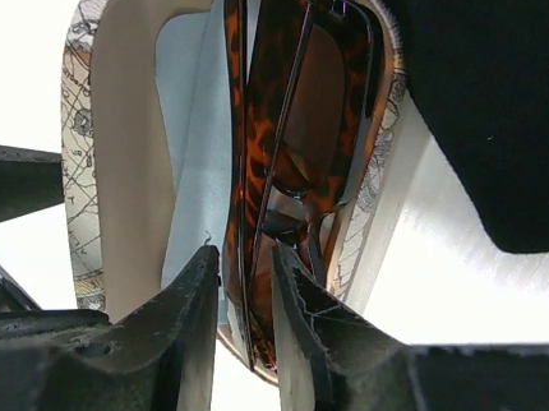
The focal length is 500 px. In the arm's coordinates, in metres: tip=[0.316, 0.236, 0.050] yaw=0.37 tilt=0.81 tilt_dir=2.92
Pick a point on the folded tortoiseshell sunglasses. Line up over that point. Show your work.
Folded tortoiseshell sunglasses: at (293, 107)
Spot straight below the gripper: (251, 250)
Error right in the picture: about 0.009 m
Error up in the picture: about 0.045 m
Picture right, in the arm's axes = (cos(yaw), sin(yaw)) = (cos(0.37), sin(0.37)) = (0.932, 0.362)
Picture up, in the arm's axes = (-sin(yaw), cos(yaw)) = (-0.362, 0.932)
Move = error right * picture right + error up * picture up = 0.009 * (0.932, 0.362) + 0.045 * (-0.362, 0.932) = (-0.008, 0.045) m
New position = tip + move = (0.316, 0.236) + (-0.008, 0.045) = (0.308, 0.281) m
Length of the move = sqrt((-0.008)^2 + 0.045^2) = 0.046 m
Lined up already (within 0.02 m)? 0.046 >= 0.02, so no
